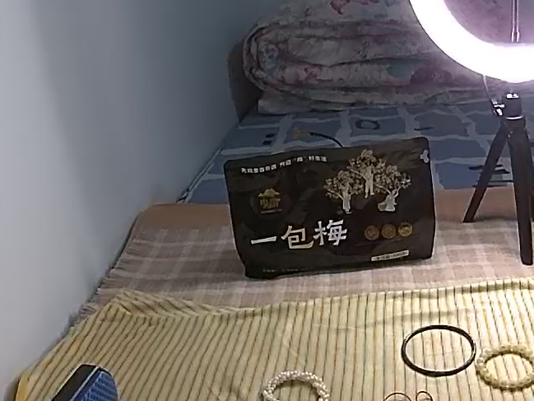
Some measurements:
<question>Does the dark printed bag measure less than 30 centimeters from side to side?
(1) No
(2) Yes</question>
<answer>(2) Yes</answer>
<question>Sanity check: how long is the dark printed bag really?
(1) 23.8 centimeters
(2) 38.1 centimeters</question>
<answer>(1) 23.8 centimeters</answer>
<question>Tell me how far into the scene the tripod sits, measured from the camera.
(1) 58.0 centimeters
(2) 35.0 centimeters
(3) 96.1 centimeters
(4) 159.3 centimeters</question>
<answer>(1) 58.0 centimeters</answer>
